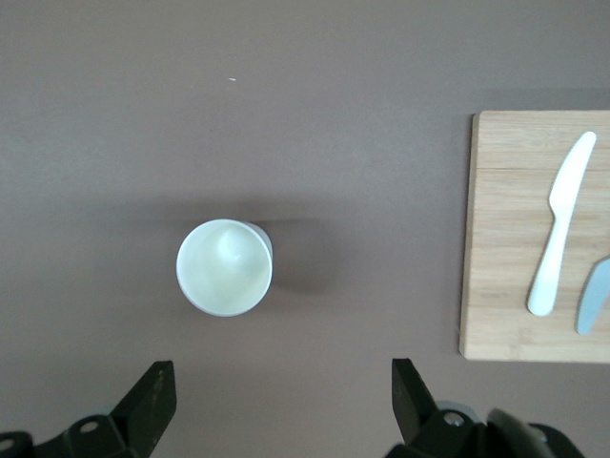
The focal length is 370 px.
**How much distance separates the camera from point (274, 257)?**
36.7 centimetres

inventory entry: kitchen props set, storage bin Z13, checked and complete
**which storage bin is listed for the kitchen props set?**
bin Z13

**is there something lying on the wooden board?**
yes, there is

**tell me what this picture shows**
a pale cup sits on a plain grey surface, with a wooden board holding a white knife and a partly visible light blue utensil off to the right.

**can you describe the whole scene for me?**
it's a top-down view of a grey surface with a pale round cup left of the middle. a light wooden board on the right holds a white knife and a light blue utensil that's cut off by the edge of the photo. black gripper fingers poke in from the bottom.

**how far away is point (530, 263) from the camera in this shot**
34.7 centimetres

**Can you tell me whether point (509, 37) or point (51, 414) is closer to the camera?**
Point (509, 37)

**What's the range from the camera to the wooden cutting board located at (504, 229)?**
34.4 centimetres

